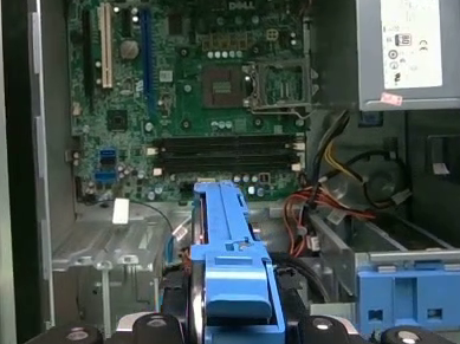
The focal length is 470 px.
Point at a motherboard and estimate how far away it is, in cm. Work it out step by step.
Pixel: (193, 76)
Edges: (71, 88), (312, 88)
Size in the image = 312 - 71 = 241 px
Real size ≈ 24.6 cm
Distance = focal length × real size / size in the image = 470 × 24.6 / 241 = 48.0 cm
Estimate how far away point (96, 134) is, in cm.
49.1
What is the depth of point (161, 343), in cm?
10.4
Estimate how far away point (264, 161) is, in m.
0.483
